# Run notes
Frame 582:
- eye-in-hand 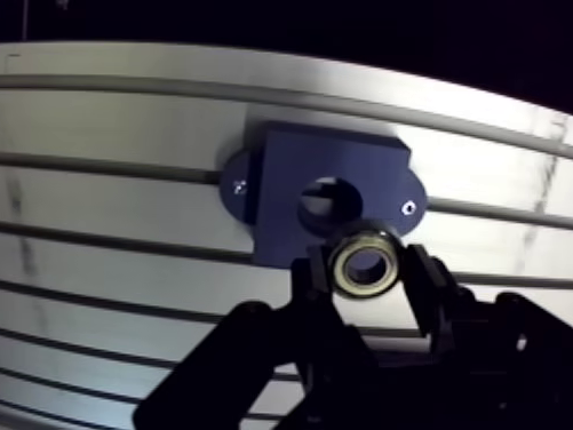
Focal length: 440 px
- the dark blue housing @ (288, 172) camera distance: 22.1 centimetres.
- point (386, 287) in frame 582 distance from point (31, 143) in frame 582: 21.9 centimetres.
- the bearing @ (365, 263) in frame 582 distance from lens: 18.2 centimetres.
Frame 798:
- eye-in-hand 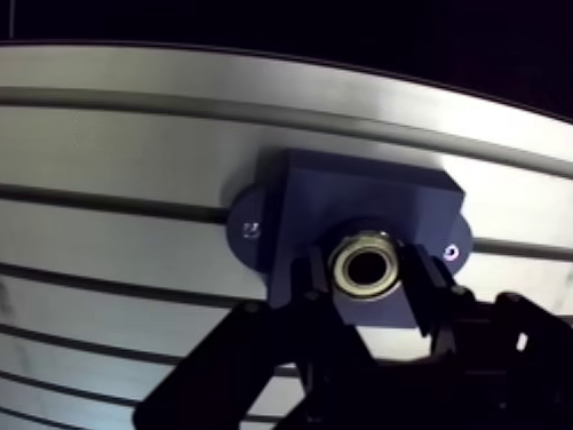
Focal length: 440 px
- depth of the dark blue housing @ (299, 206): 17.3 centimetres.
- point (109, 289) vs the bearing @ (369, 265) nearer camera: The bearing @ (369, 265).
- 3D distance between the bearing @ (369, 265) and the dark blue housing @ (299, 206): 3.9 centimetres.
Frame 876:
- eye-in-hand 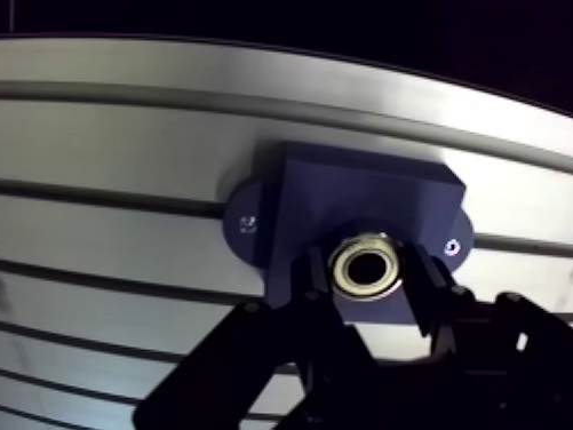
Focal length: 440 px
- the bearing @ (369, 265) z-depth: 17.8 centimetres.
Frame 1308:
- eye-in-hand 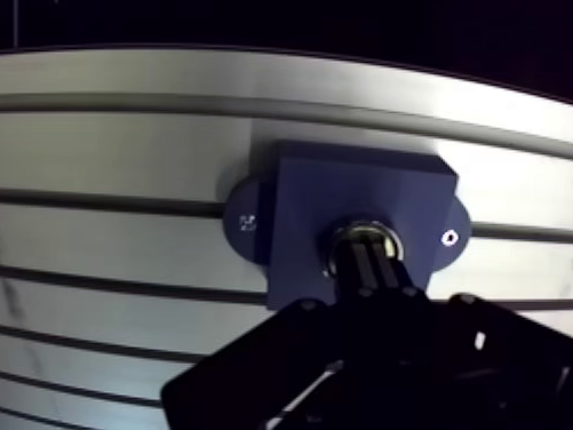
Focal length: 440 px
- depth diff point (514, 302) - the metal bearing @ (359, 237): 6.1 centimetres.
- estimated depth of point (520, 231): 21.8 centimetres.
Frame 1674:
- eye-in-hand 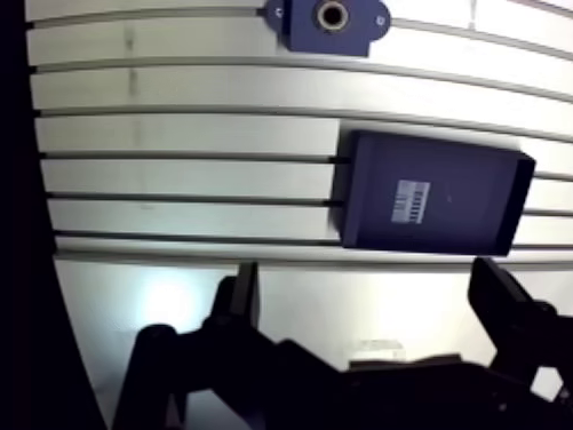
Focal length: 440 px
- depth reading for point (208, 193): 47.1 centimetres.
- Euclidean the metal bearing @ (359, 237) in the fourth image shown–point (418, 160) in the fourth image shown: 4.2 centimetres.
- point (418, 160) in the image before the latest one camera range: 18.2 centimetres.
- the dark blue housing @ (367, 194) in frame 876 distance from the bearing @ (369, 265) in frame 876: 3.0 centimetres.
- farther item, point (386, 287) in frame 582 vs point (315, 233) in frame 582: Point (315, 233) in frame 582.
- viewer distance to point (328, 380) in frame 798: 9.4 centimetres.
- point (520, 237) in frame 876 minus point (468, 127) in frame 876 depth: 2.8 centimetres.
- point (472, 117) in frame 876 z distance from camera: 18.0 centimetres.
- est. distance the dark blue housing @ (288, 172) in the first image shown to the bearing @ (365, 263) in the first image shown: 6.6 centimetres.
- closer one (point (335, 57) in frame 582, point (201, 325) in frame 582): Point (335, 57) in frame 582.
